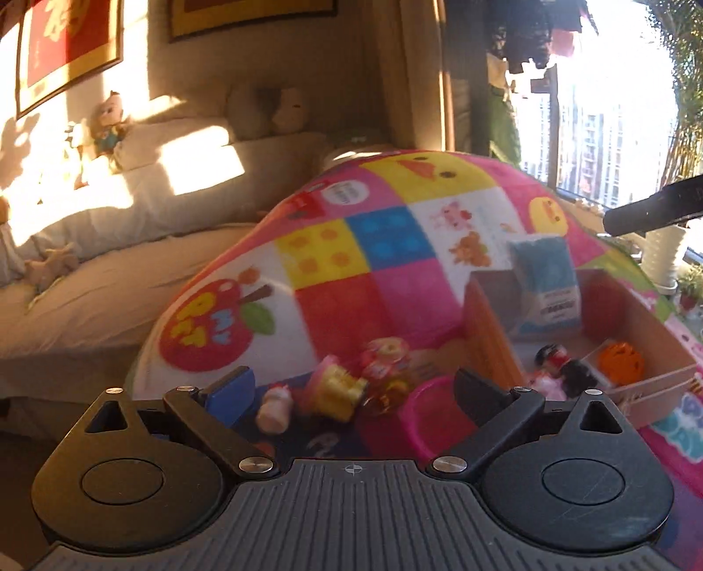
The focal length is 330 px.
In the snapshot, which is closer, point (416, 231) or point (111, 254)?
point (416, 231)

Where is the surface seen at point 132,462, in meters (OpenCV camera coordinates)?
(-0.048, 0.038, 0.052)

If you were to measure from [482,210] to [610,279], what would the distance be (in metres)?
0.24

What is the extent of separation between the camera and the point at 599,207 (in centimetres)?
186.1

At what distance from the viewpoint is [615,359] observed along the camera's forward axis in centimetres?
24.0

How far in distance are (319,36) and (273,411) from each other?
1.31 meters

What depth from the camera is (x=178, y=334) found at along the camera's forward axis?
0.32m

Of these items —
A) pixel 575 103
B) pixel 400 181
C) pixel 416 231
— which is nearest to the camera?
pixel 416 231

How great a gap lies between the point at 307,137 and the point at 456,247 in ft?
2.62

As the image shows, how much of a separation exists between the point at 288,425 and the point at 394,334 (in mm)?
159

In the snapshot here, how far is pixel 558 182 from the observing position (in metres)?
2.32

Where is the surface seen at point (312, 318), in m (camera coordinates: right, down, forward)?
(-0.043, 0.030, 0.350)

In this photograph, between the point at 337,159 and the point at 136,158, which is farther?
the point at 136,158

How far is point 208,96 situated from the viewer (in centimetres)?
96.1

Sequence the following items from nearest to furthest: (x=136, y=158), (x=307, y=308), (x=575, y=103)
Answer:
(x=307, y=308), (x=136, y=158), (x=575, y=103)

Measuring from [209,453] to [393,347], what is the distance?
256mm

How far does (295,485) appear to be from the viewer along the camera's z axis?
55 millimetres

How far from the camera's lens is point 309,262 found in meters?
0.39

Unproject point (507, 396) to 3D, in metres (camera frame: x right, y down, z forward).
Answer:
(0.050, 0.035, 0.095)

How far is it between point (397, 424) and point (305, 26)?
1353 millimetres

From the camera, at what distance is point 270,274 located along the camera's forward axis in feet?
1.22

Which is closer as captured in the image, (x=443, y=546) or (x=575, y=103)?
(x=443, y=546)

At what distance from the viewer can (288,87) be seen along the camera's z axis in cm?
104.7
